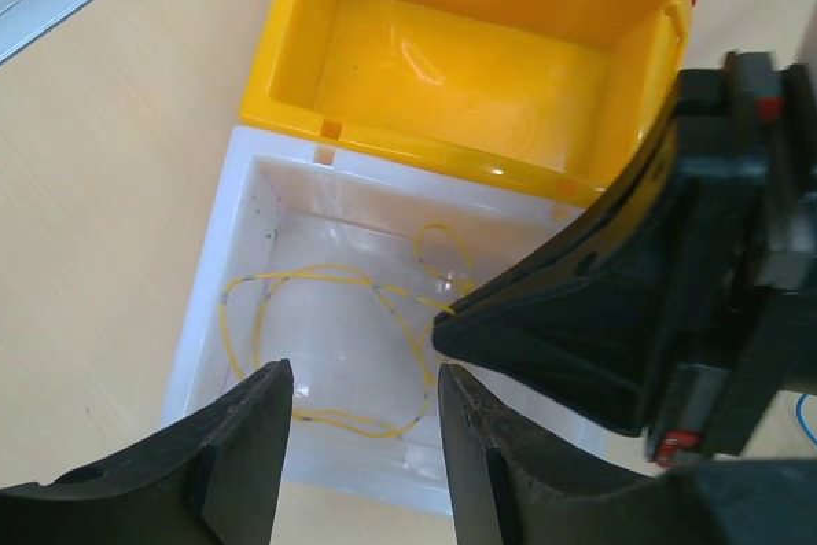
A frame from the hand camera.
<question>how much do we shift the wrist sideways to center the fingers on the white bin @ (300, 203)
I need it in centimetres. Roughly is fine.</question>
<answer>3 centimetres to the left.</answer>
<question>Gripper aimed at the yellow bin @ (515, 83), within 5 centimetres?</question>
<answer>No.</answer>
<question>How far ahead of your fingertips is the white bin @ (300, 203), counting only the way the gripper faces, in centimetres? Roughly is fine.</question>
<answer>11 centimetres.</answer>
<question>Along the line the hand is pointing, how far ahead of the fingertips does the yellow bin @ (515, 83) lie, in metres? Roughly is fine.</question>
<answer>0.18 metres.</answer>
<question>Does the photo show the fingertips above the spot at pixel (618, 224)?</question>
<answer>No.</answer>
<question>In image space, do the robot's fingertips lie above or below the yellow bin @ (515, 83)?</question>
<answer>Below.</answer>
